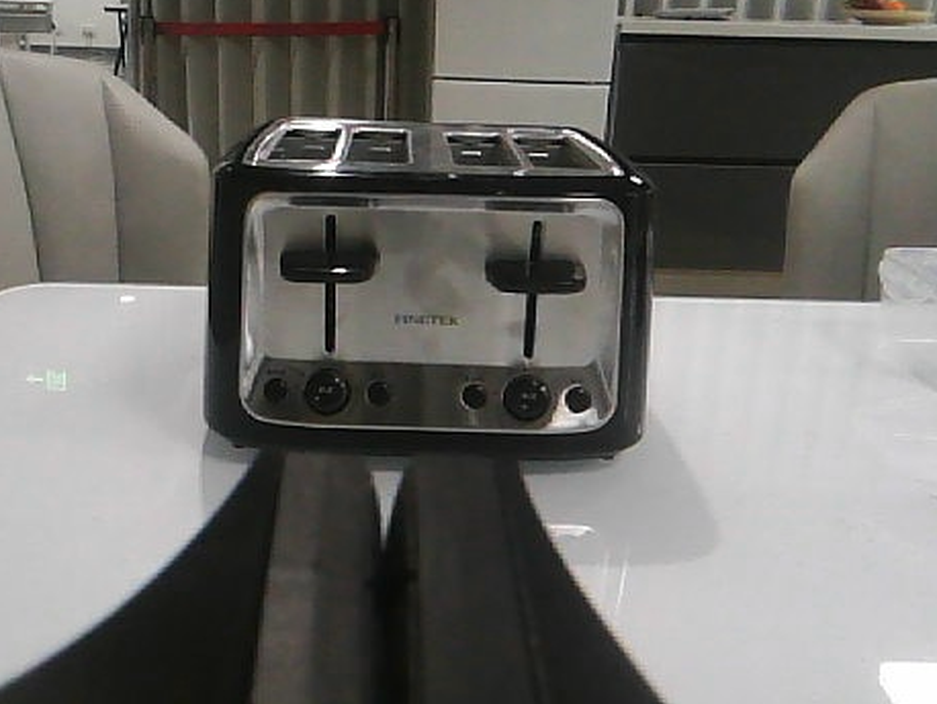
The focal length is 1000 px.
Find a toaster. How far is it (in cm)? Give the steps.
Pixel: (430, 285)
Edge pixels: (210, 280), (650, 297)
Apparent size = sqrt((650 - 210)^2 + (297 - 280)^2) = 440 px
Physical size ≈ 25.0 cm
Depth = focal length * physical size / apparent size = 1000 * 25.0 / 440 = 56.8 cm
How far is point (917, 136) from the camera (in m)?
1.653
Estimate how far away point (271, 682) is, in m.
0.080
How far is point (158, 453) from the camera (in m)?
0.608
